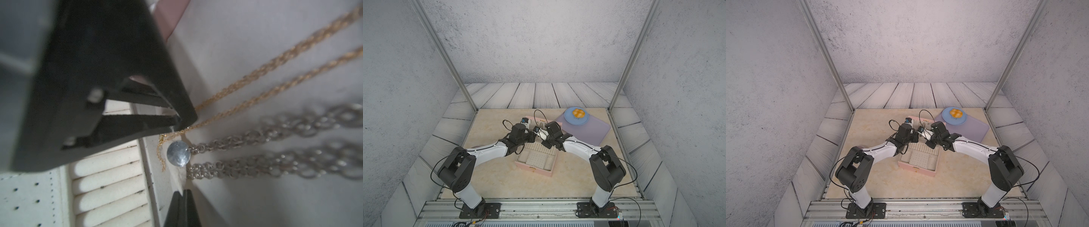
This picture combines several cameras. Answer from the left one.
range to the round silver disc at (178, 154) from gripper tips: 1 in
